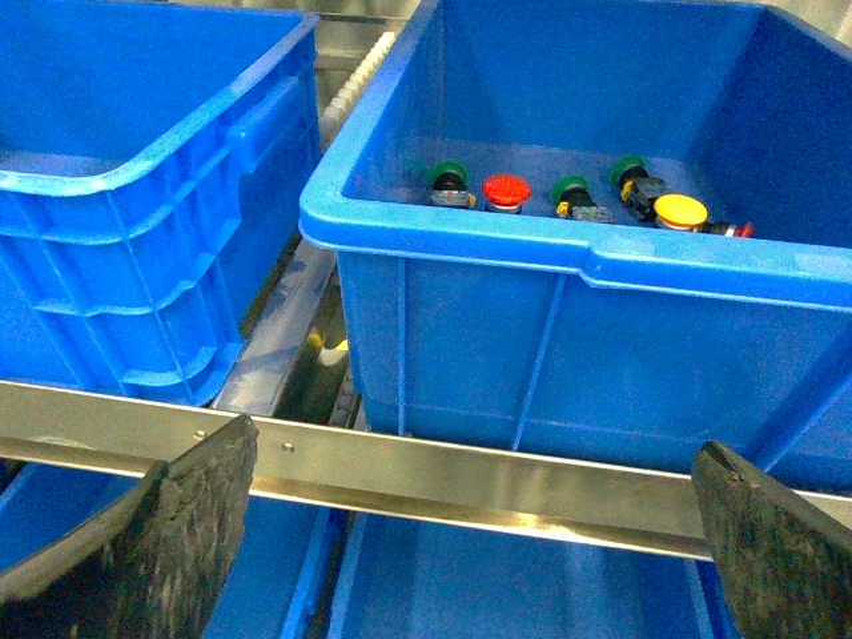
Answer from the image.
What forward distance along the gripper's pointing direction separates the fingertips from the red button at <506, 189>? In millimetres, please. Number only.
369
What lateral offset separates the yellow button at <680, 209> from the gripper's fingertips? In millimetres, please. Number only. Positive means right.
210
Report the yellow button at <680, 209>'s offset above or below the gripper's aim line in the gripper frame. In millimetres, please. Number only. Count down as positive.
70
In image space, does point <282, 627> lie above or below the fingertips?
Below
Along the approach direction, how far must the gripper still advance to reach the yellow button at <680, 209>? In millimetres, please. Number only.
361
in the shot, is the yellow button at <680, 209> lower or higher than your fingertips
Higher
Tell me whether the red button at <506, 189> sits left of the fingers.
No
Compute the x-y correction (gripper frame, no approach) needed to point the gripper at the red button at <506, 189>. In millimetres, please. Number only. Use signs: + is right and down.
[61, 56]
